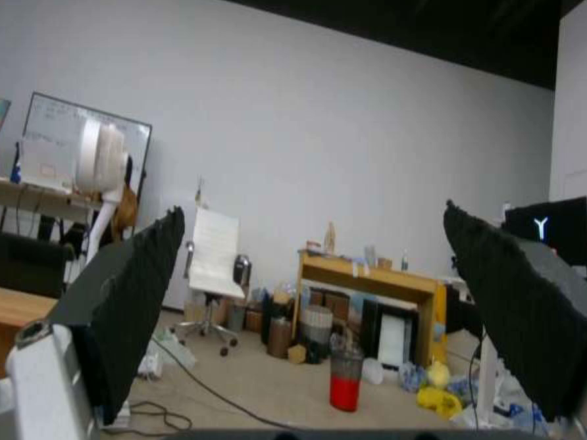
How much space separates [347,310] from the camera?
369.5cm

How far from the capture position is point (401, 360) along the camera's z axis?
306.4cm

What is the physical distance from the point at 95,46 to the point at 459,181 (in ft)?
16.302

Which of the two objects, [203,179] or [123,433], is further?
[203,179]

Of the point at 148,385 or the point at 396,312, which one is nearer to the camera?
the point at 148,385

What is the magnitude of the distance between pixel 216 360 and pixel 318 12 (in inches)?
144.84

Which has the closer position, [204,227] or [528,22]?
[204,227]

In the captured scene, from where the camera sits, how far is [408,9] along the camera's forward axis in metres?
4.539

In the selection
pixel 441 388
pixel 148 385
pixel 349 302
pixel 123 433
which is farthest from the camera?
pixel 349 302

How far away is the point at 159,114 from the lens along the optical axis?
4.025 metres

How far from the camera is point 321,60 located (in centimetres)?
434.9

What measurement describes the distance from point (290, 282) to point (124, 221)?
1969 mm

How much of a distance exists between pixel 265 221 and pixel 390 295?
1.629m

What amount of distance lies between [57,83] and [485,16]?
5.754 metres

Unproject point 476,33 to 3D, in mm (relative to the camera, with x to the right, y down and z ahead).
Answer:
(2654, -2025, 4633)

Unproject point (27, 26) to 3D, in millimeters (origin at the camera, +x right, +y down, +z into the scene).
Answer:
(-3343, -1824, 3956)

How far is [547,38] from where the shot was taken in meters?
4.654

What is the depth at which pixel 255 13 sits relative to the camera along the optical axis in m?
4.314

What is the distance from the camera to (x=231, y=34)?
4.246m

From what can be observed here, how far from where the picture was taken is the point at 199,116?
4080 millimetres

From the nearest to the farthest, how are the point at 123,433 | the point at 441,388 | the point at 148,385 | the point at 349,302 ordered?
the point at 123,433, the point at 148,385, the point at 441,388, the point at 349,302

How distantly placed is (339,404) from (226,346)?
1074mm

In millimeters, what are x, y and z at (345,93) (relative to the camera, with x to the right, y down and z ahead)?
(697, -1283, 4336)
